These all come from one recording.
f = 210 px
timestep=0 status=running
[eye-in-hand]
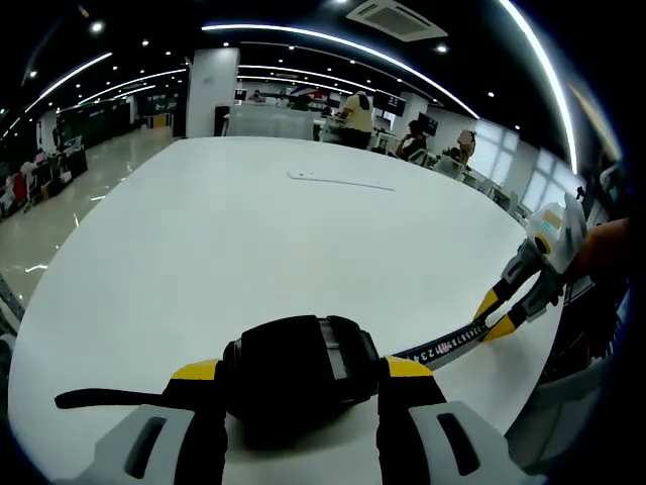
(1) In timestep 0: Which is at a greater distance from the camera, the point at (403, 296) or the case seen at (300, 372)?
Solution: point at (403, 296)
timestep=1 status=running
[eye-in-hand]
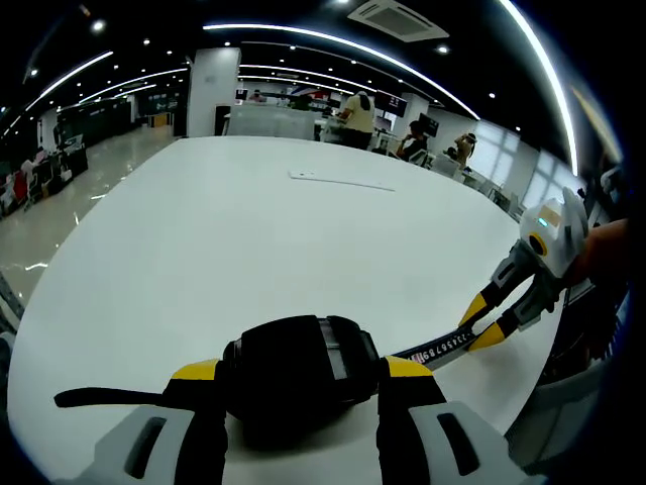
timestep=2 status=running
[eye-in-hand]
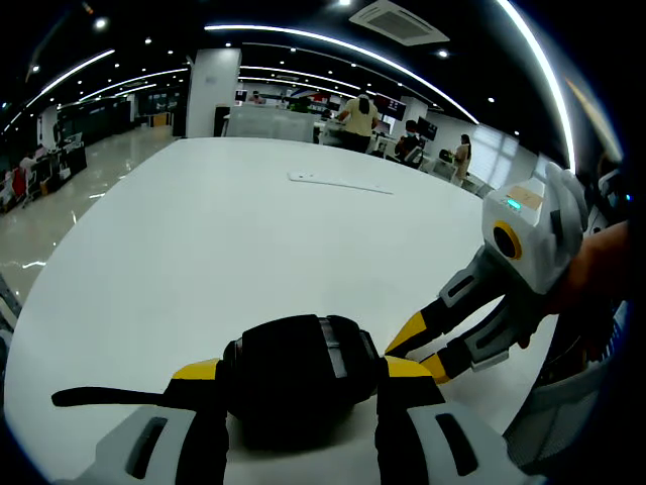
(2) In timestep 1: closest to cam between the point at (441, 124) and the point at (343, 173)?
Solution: point at (343, 173)
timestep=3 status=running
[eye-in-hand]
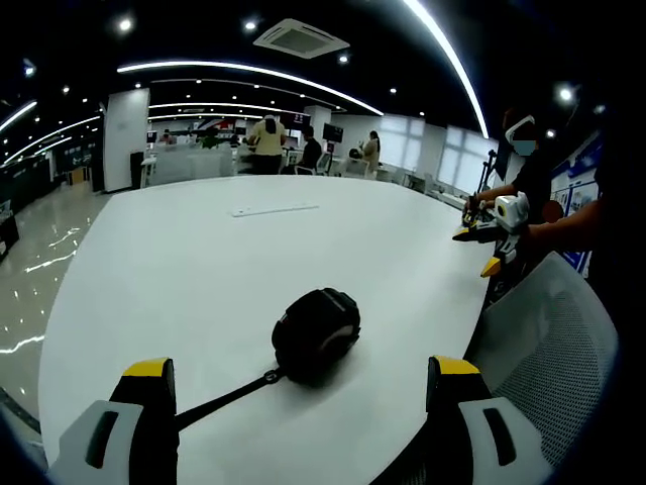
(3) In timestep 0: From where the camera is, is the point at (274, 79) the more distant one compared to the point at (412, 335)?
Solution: Yes
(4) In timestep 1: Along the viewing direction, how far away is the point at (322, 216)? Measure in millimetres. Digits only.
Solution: 342
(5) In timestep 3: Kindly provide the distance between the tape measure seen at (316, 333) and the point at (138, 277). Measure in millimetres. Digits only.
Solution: 321
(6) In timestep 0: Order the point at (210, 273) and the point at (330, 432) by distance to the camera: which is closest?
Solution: point at (330, 432)
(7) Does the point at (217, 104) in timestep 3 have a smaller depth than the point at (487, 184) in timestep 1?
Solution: No
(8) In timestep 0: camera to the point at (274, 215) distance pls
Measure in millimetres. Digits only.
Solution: 324
